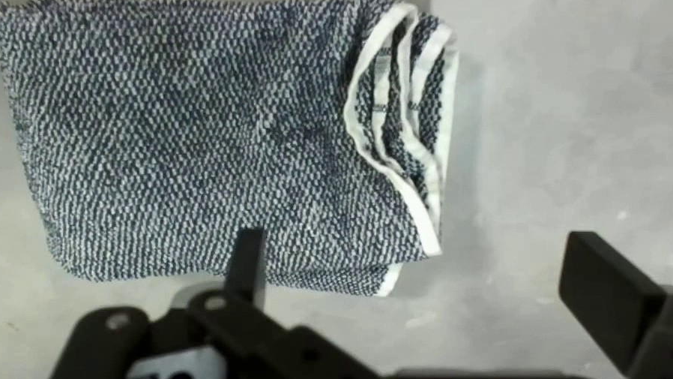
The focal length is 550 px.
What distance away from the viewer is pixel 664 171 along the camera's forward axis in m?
0.35

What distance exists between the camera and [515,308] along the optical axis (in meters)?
0.40

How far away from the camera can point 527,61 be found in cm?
30.7

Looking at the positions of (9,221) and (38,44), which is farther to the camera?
(9,221)

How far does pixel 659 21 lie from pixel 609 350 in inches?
9.31

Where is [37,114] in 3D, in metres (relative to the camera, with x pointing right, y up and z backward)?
(-0.133, 0.033, -0.240)

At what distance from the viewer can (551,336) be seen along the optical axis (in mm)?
418

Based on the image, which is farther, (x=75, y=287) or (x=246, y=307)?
(x=75, y=287)

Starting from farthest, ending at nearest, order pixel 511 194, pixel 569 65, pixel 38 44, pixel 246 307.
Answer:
pixel 511 194 → pixel 569 65 → pixel 38 44 → pixel 246 307

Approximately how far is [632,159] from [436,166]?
0.471ft

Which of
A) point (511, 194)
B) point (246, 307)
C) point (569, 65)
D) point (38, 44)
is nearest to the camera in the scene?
point (246, 307)

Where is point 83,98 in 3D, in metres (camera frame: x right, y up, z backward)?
(-0.112, 0.040, -0.240)

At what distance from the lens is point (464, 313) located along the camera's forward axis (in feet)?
1.31

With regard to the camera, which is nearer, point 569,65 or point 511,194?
point 569,65

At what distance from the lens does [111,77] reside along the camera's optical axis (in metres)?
0.24

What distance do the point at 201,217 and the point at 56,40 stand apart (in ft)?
0.33

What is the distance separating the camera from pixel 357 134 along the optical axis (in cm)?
26.4

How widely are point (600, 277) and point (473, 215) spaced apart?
21.3 centimetres

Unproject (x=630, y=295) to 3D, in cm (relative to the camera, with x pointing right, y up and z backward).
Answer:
(6.8, -2.4, -13.0)

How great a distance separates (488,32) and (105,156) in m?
0.21

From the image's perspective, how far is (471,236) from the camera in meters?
0.36

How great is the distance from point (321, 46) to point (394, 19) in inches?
1.40

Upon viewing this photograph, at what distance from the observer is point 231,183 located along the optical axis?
10.44 inches
